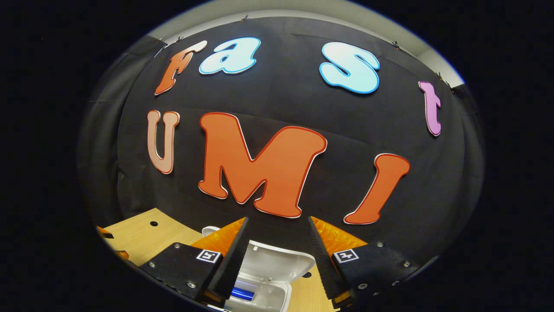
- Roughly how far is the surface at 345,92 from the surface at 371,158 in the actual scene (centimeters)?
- roughly 21.2 cm
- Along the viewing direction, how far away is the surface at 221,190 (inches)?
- roughly 16.2 in
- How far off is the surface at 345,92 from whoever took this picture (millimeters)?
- roughly 293 mm
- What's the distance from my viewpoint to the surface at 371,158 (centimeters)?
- roughly 31.8 cm
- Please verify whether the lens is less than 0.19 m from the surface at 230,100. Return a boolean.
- false
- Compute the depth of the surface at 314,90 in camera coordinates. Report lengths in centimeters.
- roughly 30.5 cm
